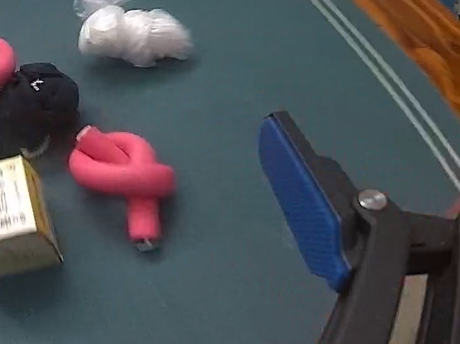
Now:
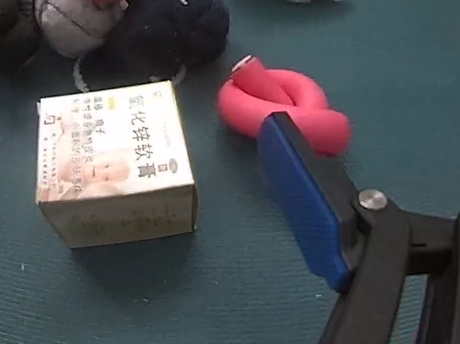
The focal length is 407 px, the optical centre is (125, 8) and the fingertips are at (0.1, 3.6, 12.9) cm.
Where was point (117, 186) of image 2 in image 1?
out of view
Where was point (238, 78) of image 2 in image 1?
[82, 144]
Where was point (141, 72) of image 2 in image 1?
[12, 146]
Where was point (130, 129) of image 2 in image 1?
out of view
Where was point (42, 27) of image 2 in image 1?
out of view
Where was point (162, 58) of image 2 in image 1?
[24, 134]
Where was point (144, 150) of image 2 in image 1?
[3, 208]
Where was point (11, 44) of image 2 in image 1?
out of view
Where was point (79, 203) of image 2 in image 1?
out of view
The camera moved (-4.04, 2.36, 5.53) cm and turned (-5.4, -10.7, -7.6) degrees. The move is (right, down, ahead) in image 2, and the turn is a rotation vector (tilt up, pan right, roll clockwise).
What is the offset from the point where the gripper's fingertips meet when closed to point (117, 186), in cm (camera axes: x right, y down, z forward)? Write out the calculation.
Match in image 1: out of view, so can't triangulate
Estimated depth ≈ 11.7 cm
Right of the camera ≈ -0.3 cm
Down from the camera ≈ 5.5 cm
From the fingertips = (right, down, depth) − fingertips = (-0.3, 5.5, 11.7) − (0.1, 3.6, 12.9) = (-0.4, 1.9, -1.2) cm
Between the fingers? maybe
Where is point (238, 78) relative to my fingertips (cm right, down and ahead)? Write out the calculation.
Match in image 1: (82, 144)
Lens distortion: too large to triangulate
Estimated depth ≈ 16.9 cm
Right of the camera ≈ 4.9 cm
Down from the camera ≈ 3.0 cm
From the fingertips = (right, down, depth) − fingertips = (4.9, 3.0, 16.9) − (0.1, 3.6, 12.9) = (4.8, -0.6, 4.0) cm
Between the fingers? no
